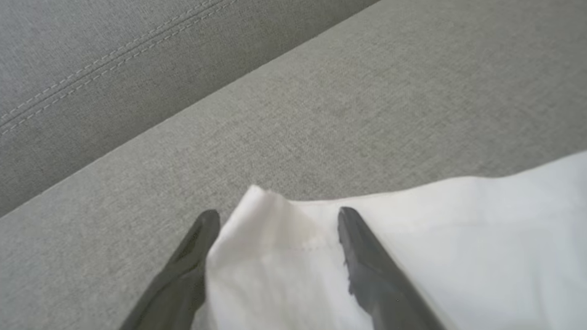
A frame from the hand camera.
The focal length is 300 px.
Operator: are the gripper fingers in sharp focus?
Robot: no, they're a bit blurry
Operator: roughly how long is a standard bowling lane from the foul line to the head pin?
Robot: It's about 60 feet, or roughly 18 metres.
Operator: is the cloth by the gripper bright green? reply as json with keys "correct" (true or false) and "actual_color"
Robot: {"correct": false, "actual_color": "white"}
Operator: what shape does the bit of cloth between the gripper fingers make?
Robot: It bunches up into a small pointed peak.
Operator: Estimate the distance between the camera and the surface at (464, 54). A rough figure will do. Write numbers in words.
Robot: One hundred forty-four millimetres
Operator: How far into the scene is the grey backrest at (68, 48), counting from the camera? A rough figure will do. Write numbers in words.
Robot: Two hundred five millimetres
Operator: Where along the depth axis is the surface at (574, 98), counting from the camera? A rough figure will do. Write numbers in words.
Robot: One hundred twenty-four millimetres
